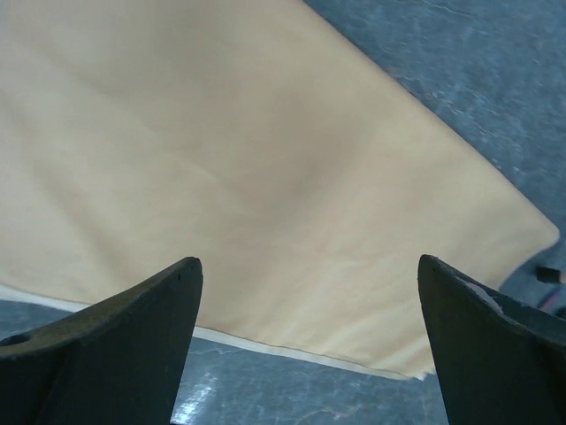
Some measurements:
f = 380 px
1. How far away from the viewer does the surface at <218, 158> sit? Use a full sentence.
The z-distance from the camera to the surface at <218, 158> is 25.4 centimetres.
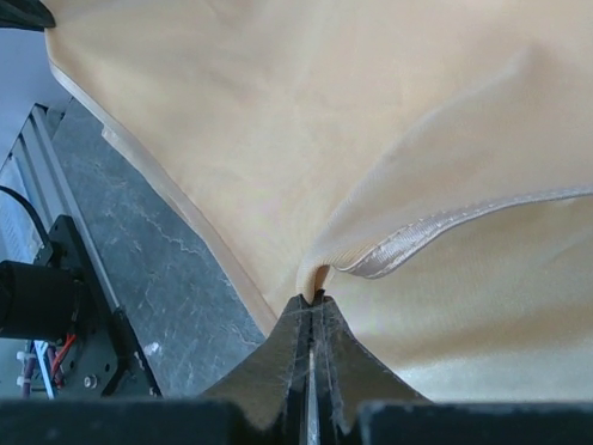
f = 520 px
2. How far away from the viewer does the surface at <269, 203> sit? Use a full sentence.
The z-distance from the camera to the surface at <269, 203> is 32.1 centimetres.
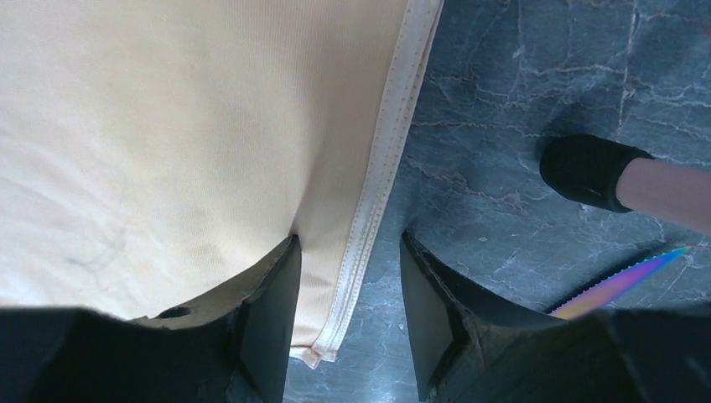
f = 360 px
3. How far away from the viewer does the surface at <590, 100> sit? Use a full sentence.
The z-distance from the camera to the surface at <590, 100> is 10.6 centimetres.
